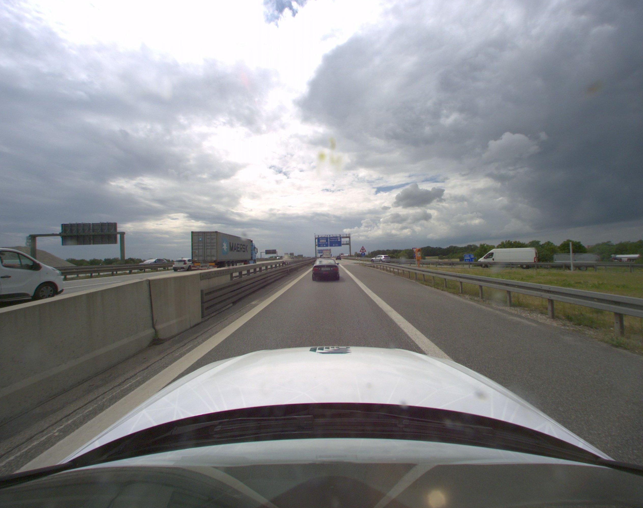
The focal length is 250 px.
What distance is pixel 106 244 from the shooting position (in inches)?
1903

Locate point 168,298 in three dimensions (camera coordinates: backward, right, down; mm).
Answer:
(-4871, -2960, 854)

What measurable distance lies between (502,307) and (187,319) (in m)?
7.76

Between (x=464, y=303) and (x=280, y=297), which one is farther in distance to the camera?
(x=280, y=297)

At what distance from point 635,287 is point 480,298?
8362 mm

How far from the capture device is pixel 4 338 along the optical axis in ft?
8.17

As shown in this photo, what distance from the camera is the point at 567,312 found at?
6040 mm

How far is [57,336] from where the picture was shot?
115 inches

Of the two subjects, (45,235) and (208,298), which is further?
(45,235)

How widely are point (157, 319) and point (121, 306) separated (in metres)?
0.83

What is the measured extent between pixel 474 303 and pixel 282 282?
32.5ft

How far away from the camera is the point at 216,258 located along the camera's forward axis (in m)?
23.7

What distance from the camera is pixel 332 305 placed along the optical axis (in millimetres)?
7369

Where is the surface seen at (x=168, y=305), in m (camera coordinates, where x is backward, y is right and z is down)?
(-4.87, -2.97, 0.98)

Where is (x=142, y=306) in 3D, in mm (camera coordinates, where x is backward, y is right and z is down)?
(-4228, -3006, 868)

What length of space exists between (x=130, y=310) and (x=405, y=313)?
5.69 m

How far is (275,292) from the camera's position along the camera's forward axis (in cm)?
1066

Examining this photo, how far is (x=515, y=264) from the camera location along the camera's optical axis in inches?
1110

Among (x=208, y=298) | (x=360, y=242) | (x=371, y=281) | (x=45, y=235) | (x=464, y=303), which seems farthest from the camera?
(x=45, y=235)

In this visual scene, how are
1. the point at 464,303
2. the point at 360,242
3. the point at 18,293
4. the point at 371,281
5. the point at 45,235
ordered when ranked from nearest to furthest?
the point at 464,303 → the point at 18,293 → the point at 371,281 → the point at 360,242 → the point at 45,235

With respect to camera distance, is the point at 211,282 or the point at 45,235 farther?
the point at 45,235

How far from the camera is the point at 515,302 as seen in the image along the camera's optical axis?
7.11 metres

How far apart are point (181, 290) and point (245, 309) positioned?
2347 mm
